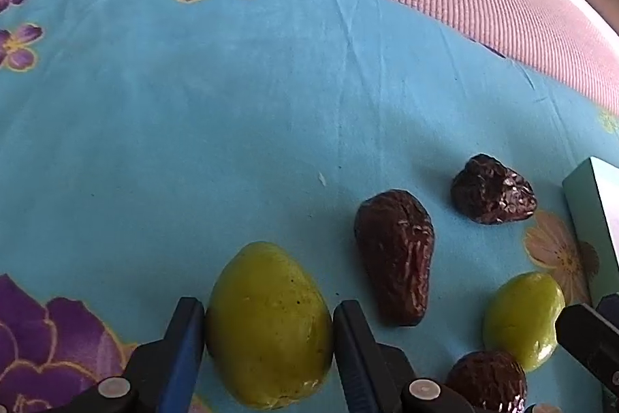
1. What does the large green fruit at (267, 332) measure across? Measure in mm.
The true width of the large green fruit at (267, 332) is 36 mm.
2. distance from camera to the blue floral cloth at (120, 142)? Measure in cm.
The range from the camera to the blue floral cloth at (120, 142) is 17.4 cm.
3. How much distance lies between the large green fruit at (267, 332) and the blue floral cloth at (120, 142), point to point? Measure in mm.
The segment joining the large green fruit at (267, 332) and the blue floral cloth at (120, 142) has a length of 112 mm.
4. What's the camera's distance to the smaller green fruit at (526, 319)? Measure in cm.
The smaller green fruit at (526, 319) appears at a camera distance of 14.4 cm.
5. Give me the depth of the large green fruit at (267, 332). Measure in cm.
The distance from the camera to the large green fruit at (267, 332) is 10.4 cm.
